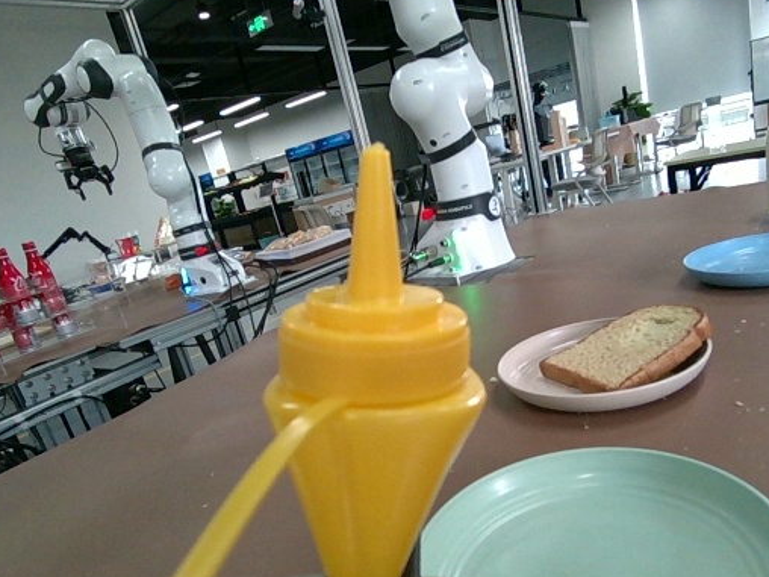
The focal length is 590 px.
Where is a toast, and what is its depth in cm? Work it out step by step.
Pixel: (642, 344)
Opposite edges: (559, 382), (707, 318)
Size in pixels = √((707 - 559)² + (382 - 318)²) = 161 px
Real size ≈ 14.5 cm
Distance = focal length × real size / size in pixels = 590 × 14.5 / 161 = 53.1 cm
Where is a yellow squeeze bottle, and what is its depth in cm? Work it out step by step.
Pixel: (374, 341)
Opposite edges: (302, 445), (484, 393)
Size in pixels = √((484 - 302)² + (445 - 393)²) = 189 px
Real size ≈ 3.6 cm
Distance = focal length × real size / size in pixels = 590 × 3.6 / 189 = 11.2 cm
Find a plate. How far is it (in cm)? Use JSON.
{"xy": [647, 545], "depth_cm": 33.1}
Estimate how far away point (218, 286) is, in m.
1.684
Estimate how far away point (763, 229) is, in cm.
97.4
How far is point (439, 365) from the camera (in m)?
0.110
